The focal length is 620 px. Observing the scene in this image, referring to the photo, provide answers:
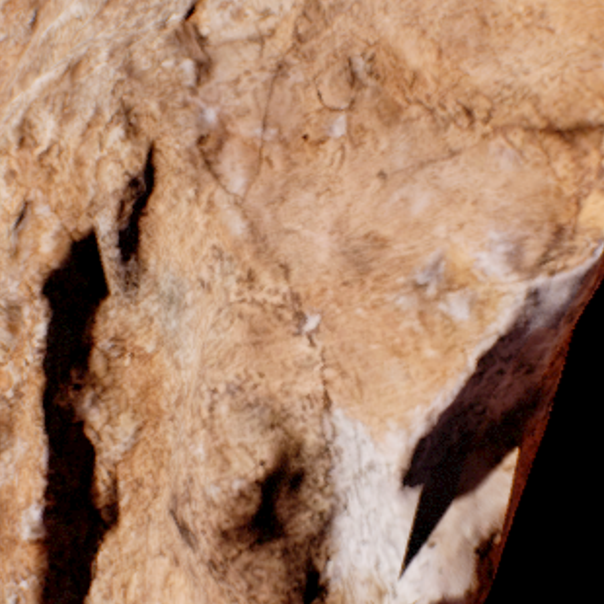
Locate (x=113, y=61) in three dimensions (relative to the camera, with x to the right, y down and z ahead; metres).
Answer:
(-5.43, -6.89, 18.90)

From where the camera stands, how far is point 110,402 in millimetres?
17000

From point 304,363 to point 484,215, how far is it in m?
4.86

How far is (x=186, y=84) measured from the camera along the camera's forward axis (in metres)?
17.7

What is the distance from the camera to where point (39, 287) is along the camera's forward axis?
17.6 meters

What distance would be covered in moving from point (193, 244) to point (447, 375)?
7408mm

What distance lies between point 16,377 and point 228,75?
33.7 ft

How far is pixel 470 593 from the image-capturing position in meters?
9.90

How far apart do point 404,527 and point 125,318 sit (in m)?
10.3

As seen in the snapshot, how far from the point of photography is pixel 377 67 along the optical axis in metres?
16.6

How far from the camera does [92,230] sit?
17956 mm

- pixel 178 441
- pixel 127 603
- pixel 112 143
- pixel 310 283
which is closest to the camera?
pixel 310 283

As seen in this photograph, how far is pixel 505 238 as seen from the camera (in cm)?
1259

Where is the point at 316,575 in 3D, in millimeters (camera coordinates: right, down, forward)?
(300, 5485, 12001)

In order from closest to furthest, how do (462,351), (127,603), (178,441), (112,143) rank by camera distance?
(462,351) < (178,441) < (127,603) < (112,143)

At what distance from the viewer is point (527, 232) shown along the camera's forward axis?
41.3 ft

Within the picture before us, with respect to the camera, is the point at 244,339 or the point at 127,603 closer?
the point at 244,339

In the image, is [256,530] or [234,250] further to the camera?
[234,250]

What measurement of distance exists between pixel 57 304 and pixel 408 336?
10.5m

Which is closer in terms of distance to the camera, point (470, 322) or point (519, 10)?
point (470, 322)

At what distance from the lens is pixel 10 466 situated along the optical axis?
1713 cm

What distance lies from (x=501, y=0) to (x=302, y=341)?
9711mm

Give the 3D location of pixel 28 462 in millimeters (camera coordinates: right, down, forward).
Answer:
(-7309, 4366, 16582)
